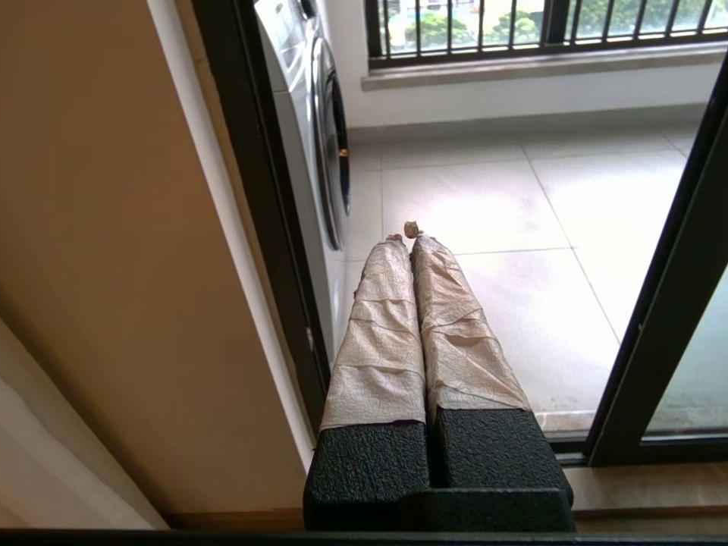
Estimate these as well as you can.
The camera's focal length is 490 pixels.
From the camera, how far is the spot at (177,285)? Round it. 57 cm.
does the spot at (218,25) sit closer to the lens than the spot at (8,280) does Yes.
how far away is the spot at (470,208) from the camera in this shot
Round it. 180 cm.
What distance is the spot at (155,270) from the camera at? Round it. 55 cm.
